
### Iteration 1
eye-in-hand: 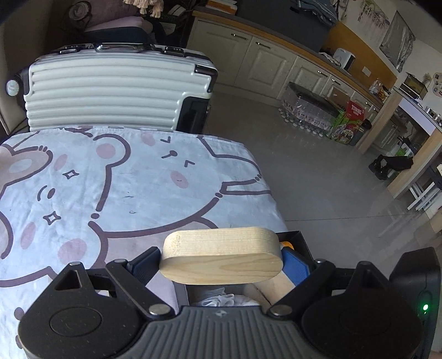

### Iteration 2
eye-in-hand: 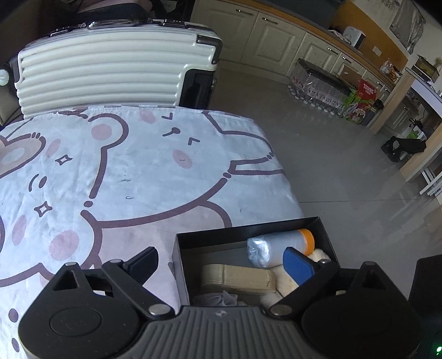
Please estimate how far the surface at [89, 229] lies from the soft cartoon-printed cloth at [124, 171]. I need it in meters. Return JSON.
{"answer_m": 0.111}
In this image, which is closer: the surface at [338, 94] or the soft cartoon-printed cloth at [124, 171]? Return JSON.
{"answer": "soft cartoon-printed cloth at [124, 171]"}
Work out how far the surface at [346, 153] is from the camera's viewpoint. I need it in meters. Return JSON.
{"answer_m": 0.953}
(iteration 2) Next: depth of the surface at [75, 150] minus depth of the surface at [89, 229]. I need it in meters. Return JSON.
{"answer_m": 0.061}
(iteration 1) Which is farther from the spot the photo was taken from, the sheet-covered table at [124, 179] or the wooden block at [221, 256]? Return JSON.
{"answer": "sheet-covered table"}
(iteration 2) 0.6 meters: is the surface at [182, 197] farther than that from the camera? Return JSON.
{"answer": false}
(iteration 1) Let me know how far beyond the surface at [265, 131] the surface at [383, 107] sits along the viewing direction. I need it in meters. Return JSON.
{"answer_m": 0.172}
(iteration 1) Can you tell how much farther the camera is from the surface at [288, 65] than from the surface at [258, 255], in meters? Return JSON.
{"answer_m": 1.005}
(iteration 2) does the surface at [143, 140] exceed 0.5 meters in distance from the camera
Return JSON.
{"answer": false}
